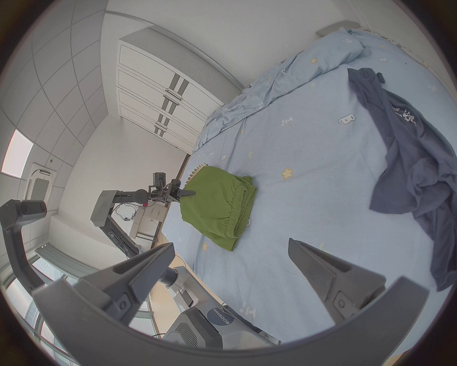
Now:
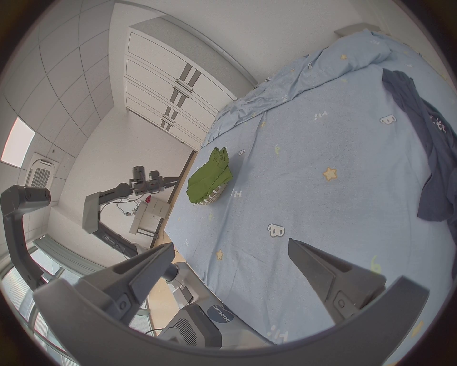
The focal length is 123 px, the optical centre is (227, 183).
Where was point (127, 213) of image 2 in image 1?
[125, 218]
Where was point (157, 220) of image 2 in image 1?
[156, 224]
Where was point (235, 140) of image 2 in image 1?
[219, 146]
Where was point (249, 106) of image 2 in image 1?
[231, 114]
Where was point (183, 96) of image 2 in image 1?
[173, 104]
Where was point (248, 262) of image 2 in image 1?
[224, 250]
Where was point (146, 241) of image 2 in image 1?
[146, 245]
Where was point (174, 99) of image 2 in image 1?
[165, 106]
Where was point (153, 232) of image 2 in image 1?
[152, 236]
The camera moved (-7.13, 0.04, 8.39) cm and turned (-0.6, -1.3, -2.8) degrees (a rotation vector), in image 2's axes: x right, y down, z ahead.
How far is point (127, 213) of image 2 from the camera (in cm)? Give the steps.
Same point in image 1: (125, 218)
Lens distortion: too large to triangulate
Estimated depth: about 273.7 cm
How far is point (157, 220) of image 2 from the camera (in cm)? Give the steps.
Same point in image 1: (156, 224)
Lens distortion: too large to triangulate
Estimated depth: about 309.4 cm
